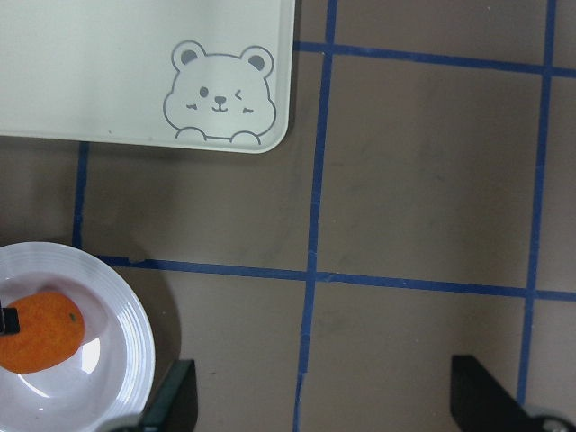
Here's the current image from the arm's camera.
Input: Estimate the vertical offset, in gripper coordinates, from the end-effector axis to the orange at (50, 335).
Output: down by 7.1 cm
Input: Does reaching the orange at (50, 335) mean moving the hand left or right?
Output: left
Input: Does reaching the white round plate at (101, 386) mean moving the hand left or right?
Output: left
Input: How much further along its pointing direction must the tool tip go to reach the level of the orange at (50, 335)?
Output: 20.2 cm
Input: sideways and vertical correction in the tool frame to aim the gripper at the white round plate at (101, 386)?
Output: left by 20.5 cm, down by 14.4 cm
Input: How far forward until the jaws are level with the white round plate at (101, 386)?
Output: 25.0 cm
